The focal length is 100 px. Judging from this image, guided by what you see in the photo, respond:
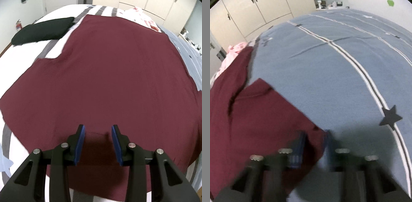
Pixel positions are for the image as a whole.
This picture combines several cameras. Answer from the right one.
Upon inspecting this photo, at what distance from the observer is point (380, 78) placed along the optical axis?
12.0cm

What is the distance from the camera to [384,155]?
0.231 feet

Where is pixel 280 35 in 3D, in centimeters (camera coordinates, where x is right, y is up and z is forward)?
(-13.0, 28.6, 32.9)

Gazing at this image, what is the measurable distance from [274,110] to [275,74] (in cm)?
8.1

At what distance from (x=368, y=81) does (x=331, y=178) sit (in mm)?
137

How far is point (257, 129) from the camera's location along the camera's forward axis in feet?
0.39

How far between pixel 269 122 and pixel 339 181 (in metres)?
0.12

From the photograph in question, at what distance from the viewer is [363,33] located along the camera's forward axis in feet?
0.69

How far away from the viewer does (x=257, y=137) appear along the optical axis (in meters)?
0.11

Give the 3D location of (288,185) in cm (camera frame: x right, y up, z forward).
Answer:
(-2.7, -9.5, 7.5)

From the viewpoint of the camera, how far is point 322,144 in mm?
94

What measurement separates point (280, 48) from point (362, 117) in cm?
27.3

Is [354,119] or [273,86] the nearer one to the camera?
[354,119]

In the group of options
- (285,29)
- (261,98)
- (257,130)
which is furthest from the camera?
(285,29)

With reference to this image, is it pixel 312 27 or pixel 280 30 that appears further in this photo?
pixel 280 30

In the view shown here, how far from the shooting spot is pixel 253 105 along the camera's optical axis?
0.14 meters

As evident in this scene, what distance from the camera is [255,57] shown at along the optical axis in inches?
10.56
